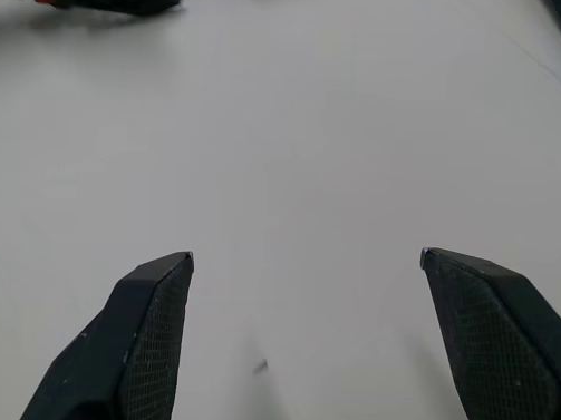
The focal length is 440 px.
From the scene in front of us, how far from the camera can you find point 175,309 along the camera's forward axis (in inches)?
3.32

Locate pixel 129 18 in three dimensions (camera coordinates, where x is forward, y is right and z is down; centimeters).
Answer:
(34.6, -11.9, -15.1)

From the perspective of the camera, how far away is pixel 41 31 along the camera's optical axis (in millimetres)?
333

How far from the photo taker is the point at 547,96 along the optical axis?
26.9 centimetres

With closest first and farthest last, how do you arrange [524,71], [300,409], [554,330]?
[554,330] < [300,409] < [524,71]

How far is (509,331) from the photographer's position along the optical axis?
68 millimetres

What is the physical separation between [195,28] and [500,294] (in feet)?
1.040

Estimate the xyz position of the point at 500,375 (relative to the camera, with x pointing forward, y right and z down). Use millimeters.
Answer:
(70, 35, 27)

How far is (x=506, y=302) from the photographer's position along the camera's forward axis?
71 millimetres

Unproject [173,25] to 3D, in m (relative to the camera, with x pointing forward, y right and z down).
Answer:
(0.337, -0.082, -0.142)

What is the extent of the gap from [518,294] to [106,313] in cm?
6.7

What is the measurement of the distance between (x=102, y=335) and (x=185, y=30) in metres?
0.312

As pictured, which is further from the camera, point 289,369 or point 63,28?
point 63,28

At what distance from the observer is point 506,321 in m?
0.068

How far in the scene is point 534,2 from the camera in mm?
339

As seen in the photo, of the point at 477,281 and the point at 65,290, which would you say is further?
the point at 65,290

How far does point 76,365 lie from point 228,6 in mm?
347

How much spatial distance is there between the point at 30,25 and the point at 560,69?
15.01 inches

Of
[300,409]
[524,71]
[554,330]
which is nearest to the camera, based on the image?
[554,330]

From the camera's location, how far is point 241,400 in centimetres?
15.0

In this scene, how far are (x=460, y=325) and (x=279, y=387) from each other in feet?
0.286

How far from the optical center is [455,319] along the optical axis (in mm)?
88

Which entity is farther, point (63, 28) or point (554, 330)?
point (63, 28)
